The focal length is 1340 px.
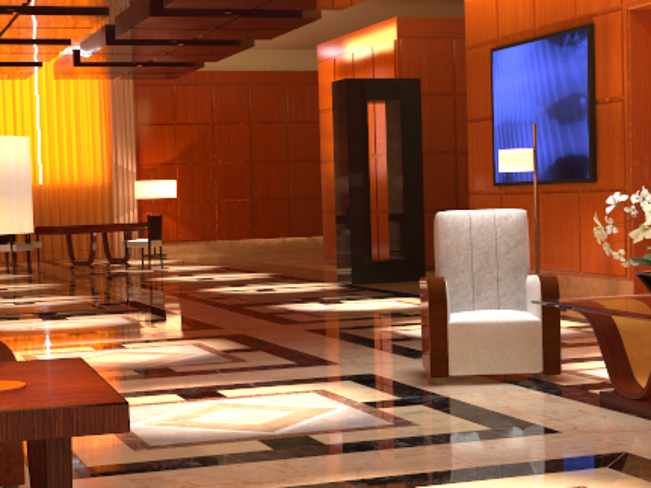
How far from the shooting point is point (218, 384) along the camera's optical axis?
7.78 metres

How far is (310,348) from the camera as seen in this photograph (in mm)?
9525

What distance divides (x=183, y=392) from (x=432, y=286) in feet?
4.99

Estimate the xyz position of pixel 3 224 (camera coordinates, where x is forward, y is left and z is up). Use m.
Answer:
(3.77, 0.91, 0.06)

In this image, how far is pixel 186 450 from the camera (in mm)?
5716

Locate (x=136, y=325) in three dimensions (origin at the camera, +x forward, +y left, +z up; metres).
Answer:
(11.71, 1.66, -0.72)

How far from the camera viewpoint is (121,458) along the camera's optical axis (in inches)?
220

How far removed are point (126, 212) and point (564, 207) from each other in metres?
15.2

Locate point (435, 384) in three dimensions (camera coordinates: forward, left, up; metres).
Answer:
(7.52, -0.62, -0.79)

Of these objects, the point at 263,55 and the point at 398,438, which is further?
the point at 263,55

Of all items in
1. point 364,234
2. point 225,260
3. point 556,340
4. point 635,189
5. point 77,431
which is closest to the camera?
point 77,431

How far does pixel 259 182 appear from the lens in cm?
2792

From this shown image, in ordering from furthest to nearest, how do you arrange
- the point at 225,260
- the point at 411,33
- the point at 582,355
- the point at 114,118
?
the point at 114,118
the point at 225,260
the point at 411,33
the point at 582,355

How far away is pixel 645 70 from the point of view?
472 inches

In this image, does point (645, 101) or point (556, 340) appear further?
point (645, 101)

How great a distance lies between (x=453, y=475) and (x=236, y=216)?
75.0 feet

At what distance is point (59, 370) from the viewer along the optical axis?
431cm

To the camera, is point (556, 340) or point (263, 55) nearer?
point (556, 340)

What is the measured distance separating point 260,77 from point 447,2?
6.83 meters

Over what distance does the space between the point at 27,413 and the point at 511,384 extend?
434 centimetres

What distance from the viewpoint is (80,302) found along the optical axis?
14639 millimetres

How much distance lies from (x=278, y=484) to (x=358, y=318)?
22.4ft

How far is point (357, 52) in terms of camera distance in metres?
19.9
